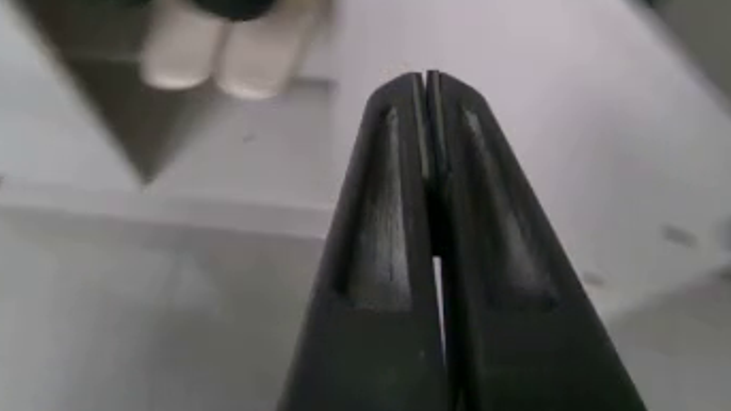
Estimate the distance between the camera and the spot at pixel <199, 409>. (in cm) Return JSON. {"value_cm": 102.8}
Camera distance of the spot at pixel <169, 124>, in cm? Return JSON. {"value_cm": 98.6}
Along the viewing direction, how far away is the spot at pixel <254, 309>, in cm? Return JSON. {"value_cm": 105.9}
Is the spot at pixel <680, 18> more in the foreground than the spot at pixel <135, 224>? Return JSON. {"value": true}
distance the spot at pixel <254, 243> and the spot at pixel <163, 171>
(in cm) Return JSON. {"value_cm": 18.7}
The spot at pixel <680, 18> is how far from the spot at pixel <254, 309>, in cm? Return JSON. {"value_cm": 77.0}
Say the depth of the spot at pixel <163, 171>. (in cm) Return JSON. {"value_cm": 96.5}
